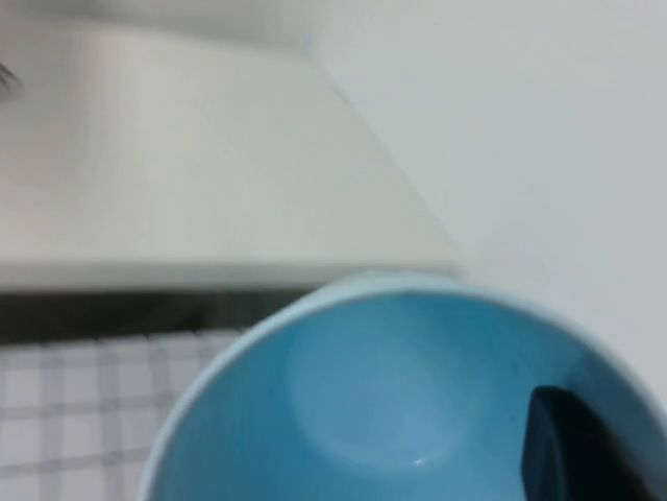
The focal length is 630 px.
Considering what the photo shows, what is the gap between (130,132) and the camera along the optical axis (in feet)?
2.417

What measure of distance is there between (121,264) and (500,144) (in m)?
0.365

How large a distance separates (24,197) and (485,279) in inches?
17.93

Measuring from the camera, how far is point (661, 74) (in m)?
0.431

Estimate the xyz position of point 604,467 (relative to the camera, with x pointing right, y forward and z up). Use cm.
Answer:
(3.7, 8.5, -2.8)

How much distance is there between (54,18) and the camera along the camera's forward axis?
3.150ft

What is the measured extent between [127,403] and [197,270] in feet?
0.472

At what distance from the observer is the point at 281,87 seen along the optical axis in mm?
918

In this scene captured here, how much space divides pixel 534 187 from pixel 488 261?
98mm

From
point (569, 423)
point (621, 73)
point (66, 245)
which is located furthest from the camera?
point (66, 245)

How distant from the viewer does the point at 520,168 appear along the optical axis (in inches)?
22.48

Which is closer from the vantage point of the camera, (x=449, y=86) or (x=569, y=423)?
(x=569, y=423)

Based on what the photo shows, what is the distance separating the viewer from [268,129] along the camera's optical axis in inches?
32.23

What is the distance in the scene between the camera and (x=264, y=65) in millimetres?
960

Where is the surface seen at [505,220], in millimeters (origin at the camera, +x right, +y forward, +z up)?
(172, 601, 35)

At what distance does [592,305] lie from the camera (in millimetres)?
521

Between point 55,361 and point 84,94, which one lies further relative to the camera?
point 84,94

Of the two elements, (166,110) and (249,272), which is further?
(166,110)

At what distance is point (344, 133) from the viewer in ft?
2.802

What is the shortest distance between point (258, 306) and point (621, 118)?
0.366m

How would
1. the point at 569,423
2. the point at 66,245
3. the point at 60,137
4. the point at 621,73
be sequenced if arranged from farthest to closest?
1. the point at 60,137
2. the point at 66,245
3. the point at 621,73
4. the point at 569,423

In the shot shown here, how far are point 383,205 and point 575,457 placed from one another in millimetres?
668

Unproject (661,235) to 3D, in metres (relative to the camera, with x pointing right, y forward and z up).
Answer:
(0.243, 0.460, 0.016)
